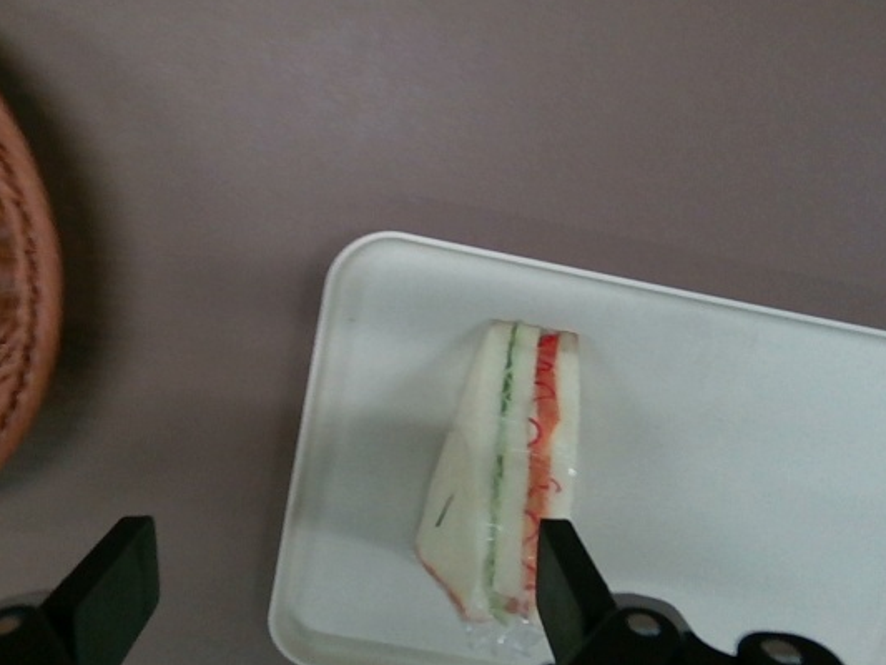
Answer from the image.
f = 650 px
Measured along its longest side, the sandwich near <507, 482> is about 146 millimetres.
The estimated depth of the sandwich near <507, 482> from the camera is 294 millimetres.
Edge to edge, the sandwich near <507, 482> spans 69 millimetres.
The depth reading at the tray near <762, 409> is 351 millimetres.
